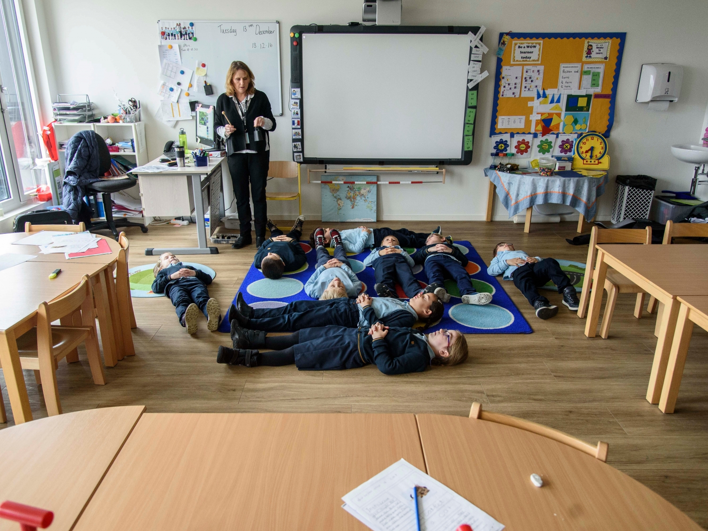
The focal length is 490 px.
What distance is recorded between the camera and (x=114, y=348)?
2.60 meters

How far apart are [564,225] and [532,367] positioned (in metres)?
3.23

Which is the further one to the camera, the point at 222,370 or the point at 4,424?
the point at 222,370

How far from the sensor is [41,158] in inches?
204

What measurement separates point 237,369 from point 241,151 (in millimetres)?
2498

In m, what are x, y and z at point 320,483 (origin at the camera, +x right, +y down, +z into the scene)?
(-0.07, 0.48, 1.07)

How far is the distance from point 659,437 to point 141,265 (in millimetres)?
3711

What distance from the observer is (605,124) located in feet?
17.5

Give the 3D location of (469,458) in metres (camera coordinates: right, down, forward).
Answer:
(0.27, 0.45, 1.15)

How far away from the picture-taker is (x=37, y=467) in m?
1.07

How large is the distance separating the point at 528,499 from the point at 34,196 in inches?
219

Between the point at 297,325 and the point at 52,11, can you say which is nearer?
the point at 297,325

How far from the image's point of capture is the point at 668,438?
2.15 metres

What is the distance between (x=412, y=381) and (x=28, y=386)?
1.96 metres

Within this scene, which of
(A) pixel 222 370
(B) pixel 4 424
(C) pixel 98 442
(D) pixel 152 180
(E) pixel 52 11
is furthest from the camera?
(E) pixel 52 11

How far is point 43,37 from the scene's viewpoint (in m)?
4.84

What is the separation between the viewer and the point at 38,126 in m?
5.04

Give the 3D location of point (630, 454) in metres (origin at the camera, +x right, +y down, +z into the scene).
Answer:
(1.15, 0.78, 2.05)

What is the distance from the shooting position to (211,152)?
4.92 metres

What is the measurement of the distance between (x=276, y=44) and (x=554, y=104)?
9.81 ft

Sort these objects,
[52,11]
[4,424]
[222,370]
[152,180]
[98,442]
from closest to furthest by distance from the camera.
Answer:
[98,442]
[4,424]
[222,370]
[152,180]
[52,11]

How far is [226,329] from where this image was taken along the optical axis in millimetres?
3046

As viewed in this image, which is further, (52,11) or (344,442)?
(52,11)
